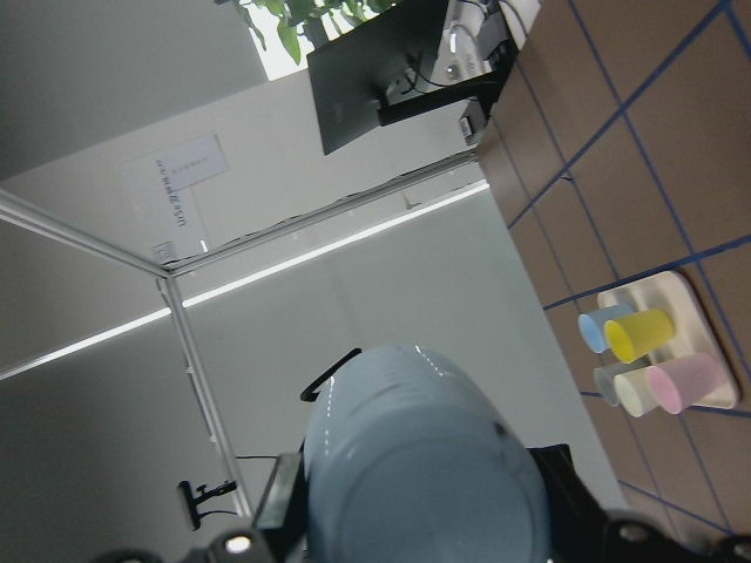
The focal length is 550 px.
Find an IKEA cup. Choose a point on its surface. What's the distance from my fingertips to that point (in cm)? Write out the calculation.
Where the fingertips would meet: pixel (418, 477), depth ≈ 16.0 cm
IKEA cup: pixel (635, 334), depth ≈ 87.2 cm
Ahead = object depth - fingertip depth = 87.2 - 16.0 = 71.2 cm
Right of the fingertips ≈ 39.9 cm
Down from the fingertips ≈ 2.8 cm
Distance = √(ahead² + right² + down²) = √(71.2² + 39.9² + 2.8²) = 81.7 cm
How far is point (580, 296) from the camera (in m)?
1.19
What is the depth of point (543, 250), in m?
1.29
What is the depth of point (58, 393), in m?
2.57
